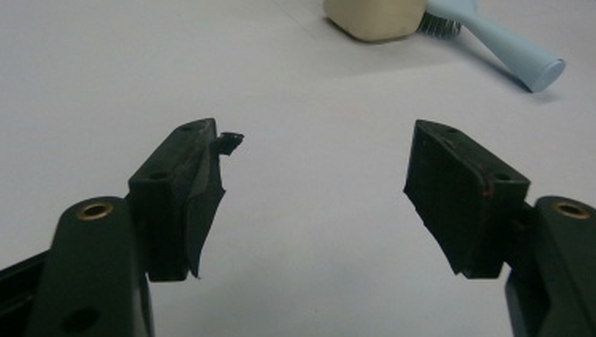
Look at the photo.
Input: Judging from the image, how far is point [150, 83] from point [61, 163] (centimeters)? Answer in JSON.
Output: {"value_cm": 9}
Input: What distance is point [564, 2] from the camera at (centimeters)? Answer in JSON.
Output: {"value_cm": 53}
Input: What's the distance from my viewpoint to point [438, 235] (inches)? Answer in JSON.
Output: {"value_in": 4}
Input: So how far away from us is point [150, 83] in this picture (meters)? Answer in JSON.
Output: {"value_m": 0.24}
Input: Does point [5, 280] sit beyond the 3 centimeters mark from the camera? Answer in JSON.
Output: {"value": true}
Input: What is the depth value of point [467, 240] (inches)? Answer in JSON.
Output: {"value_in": 3}
